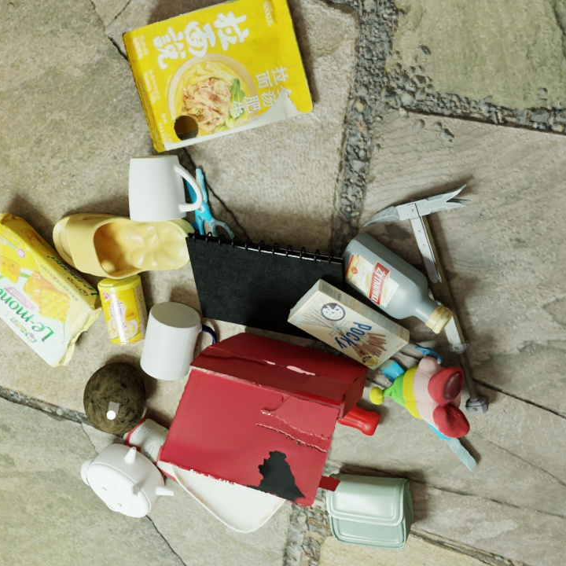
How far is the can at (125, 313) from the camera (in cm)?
115.0
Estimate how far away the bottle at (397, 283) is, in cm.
95.8
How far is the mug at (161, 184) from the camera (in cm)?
103.8
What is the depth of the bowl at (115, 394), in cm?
120.0
